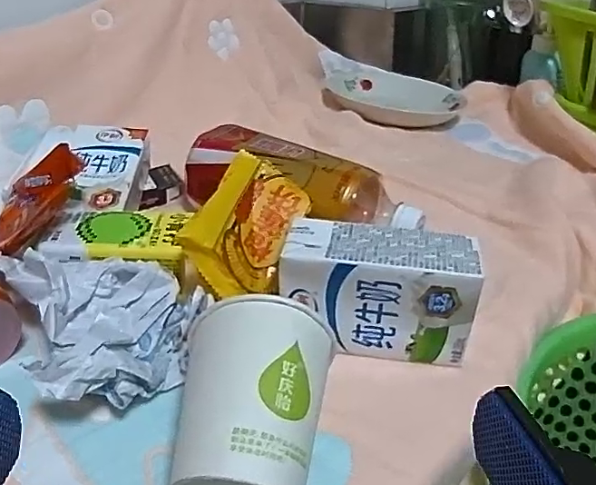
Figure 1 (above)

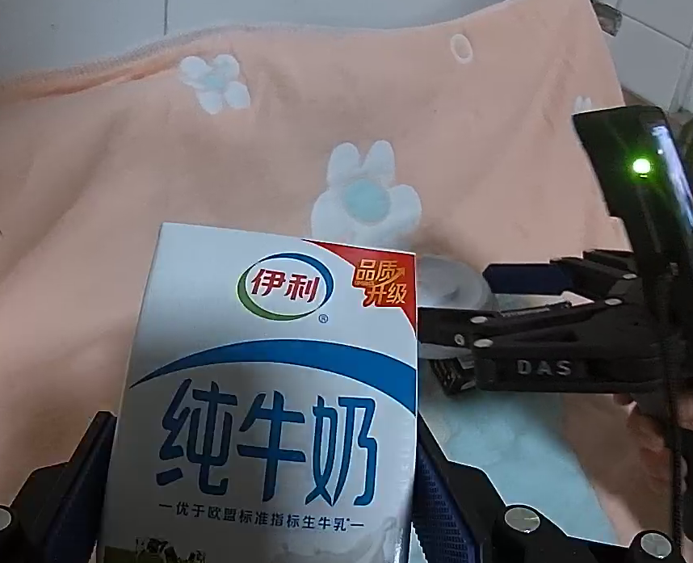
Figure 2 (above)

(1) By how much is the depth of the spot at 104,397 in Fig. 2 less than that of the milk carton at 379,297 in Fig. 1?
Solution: 3 inches.
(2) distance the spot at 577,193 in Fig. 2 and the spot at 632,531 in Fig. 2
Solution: 12 inches.
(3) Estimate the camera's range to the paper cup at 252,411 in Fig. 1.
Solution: 8 inches.
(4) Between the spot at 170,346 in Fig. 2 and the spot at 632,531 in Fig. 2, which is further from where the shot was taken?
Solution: The spot at 632,531 in Fig. 2.
